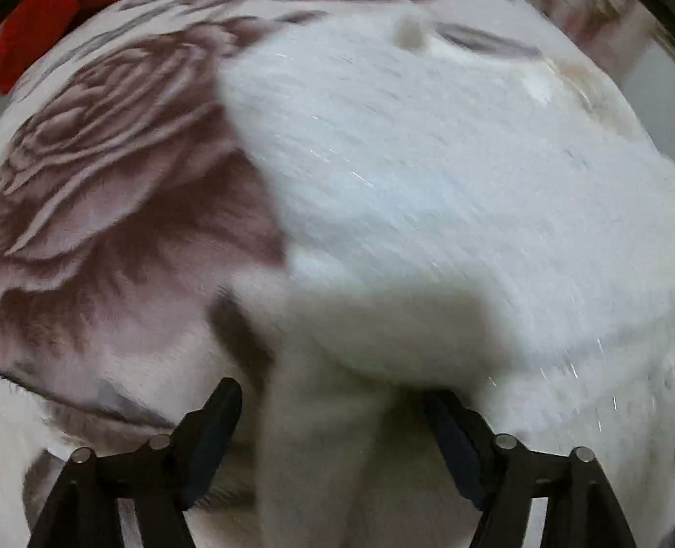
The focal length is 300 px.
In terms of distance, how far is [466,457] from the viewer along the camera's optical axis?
0.207 feet

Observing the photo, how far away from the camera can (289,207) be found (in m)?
0.133

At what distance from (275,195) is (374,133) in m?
0.061

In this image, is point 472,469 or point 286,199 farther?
point 286,199

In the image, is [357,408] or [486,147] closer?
[357,408]

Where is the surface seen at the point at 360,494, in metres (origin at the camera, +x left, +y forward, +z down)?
(-0.009, 0.090, 0.083)

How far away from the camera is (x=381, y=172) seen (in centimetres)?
13.7

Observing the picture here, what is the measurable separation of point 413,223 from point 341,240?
0.112ft

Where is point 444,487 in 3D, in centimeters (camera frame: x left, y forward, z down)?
(-4.4, 9.1, 8.4)

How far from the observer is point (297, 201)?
0.133 metres

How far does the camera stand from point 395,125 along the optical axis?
14.5 centimetres

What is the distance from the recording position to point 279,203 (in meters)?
0.133

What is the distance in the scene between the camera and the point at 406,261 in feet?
0.383

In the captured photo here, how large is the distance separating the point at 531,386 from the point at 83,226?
0.870ft

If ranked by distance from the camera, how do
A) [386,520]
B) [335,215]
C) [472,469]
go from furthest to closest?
1. [335,215]
2. [386,520]
3. [472,469]

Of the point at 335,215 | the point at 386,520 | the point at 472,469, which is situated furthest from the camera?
the point at 335,215

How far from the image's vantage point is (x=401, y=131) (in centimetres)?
14.5

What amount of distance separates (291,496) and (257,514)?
0.016m

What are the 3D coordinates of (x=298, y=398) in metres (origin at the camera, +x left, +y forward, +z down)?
(0.014, 0.101, 0.045)

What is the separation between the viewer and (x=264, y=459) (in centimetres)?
9.3

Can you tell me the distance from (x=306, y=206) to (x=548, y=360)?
0.140 m

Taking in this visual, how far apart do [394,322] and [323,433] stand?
4.9 centimetres
